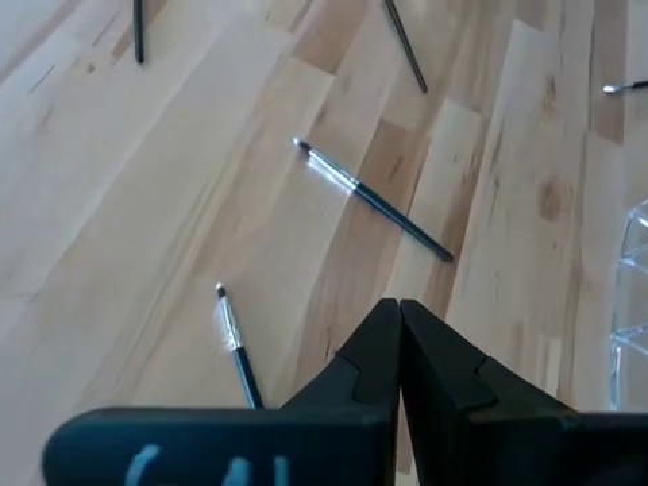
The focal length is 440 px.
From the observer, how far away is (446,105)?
1.164 ft

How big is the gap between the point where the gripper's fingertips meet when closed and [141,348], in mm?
183

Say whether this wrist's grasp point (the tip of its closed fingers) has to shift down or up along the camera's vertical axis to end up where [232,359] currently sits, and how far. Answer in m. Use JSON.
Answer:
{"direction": "down", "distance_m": 0.045}

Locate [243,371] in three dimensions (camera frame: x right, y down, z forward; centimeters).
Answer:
(-4.3, 7.1, 24.5)

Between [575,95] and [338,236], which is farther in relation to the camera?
[575,95]

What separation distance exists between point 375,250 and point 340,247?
24 millimetres

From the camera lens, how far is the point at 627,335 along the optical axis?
30.3 centimetres

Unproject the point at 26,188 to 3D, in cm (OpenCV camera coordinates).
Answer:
(-16.8, -3.1, 26.4)

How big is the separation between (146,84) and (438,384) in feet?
0.996

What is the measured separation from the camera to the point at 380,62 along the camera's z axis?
35.9cm

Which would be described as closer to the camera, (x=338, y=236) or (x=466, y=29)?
(x=338, y=236)

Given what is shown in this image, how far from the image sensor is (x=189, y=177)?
286 mm

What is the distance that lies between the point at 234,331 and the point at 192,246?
0.058m

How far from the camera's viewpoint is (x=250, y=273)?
0.269 m

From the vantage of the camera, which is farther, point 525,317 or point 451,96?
point 451,96

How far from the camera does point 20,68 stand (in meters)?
0.293

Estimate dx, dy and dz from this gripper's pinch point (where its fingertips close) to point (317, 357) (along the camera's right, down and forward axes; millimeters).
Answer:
(-24, 47, 150)

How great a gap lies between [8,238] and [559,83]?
0.446 metres

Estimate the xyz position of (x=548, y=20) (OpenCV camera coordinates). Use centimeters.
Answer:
(23.3, -23.0, 43.2)

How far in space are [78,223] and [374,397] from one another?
25.2 centimetres

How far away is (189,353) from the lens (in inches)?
9.68

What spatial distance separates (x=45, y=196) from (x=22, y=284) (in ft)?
0.172

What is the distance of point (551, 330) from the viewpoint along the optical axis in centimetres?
29.3

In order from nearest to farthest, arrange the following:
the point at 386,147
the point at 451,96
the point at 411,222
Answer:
the point at 411,222 < the point at 386,147 < the point at 451,96

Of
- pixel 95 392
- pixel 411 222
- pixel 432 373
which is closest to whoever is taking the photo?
pixel 432 373

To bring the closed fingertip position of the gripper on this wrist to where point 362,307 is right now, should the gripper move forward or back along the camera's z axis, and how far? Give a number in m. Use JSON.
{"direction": "forward", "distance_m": 0.167}

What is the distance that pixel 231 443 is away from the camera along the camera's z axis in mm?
35
